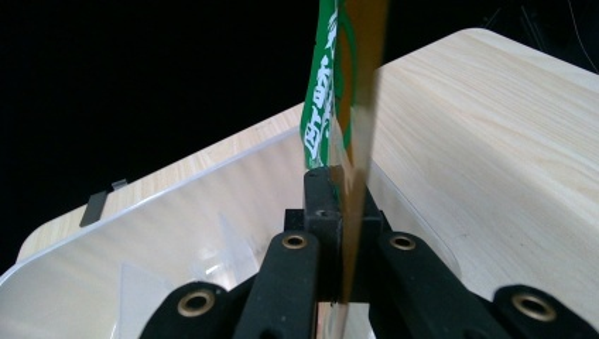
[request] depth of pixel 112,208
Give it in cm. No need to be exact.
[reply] 34
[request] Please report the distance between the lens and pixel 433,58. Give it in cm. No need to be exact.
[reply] 37
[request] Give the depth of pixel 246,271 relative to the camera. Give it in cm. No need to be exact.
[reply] 25
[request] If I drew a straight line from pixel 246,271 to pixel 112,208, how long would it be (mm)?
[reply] 195
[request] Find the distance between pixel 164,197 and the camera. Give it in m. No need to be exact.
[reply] 0.20
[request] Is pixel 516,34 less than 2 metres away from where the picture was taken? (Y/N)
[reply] Y
